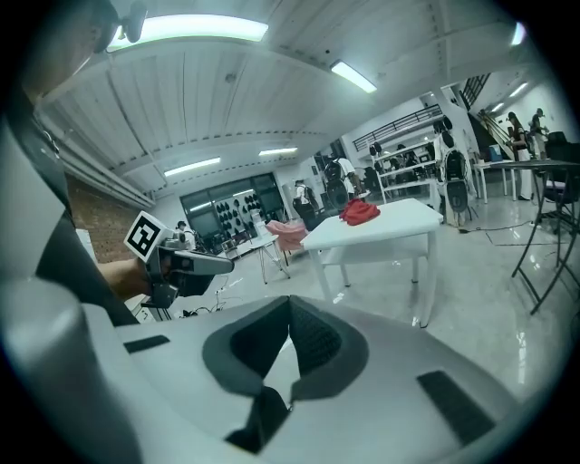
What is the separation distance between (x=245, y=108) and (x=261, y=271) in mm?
3005

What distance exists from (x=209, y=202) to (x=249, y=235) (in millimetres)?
1776

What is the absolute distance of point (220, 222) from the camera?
14.230ft

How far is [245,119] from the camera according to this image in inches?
82.25

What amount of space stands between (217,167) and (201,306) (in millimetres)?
3694

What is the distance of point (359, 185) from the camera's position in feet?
7.061

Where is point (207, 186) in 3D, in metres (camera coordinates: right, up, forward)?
(-2.677, 1.429, 4.051)

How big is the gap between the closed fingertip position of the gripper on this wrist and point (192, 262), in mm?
167

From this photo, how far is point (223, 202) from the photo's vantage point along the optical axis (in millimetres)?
4433

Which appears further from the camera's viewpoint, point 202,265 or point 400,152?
point 400,152

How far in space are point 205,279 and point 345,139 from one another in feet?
33.455

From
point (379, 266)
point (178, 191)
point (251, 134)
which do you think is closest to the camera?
point (379, 266)

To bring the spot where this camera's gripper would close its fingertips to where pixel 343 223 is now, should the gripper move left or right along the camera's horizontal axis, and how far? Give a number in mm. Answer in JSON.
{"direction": "right", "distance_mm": 407}

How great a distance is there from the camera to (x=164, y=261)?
17.2 cm

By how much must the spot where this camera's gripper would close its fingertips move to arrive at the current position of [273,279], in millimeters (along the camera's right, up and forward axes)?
(-244, -772, 2042)

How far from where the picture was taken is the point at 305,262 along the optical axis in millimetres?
2365

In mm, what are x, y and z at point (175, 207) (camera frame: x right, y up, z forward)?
(-3435, 644, 3428)

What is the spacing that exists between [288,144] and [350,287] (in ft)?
13.567

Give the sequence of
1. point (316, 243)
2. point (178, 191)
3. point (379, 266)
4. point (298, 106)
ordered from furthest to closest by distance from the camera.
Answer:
point (178, 191)
point (298, 106)
point (379, 266)
point (316, 243)

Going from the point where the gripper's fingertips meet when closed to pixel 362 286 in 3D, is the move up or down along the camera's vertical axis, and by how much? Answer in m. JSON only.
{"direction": "down", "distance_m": 0.550}

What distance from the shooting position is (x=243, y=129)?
2384 millimetres

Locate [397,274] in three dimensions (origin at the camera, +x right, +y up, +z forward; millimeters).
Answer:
(1151, -476, 1183)

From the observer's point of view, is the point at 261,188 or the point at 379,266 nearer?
the point at 379,266

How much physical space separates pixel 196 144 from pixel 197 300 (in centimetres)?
300.3

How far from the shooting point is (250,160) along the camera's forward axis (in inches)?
165.61

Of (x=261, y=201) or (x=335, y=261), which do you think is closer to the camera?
(x=335, y=261)

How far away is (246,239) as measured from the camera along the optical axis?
185.56 inches
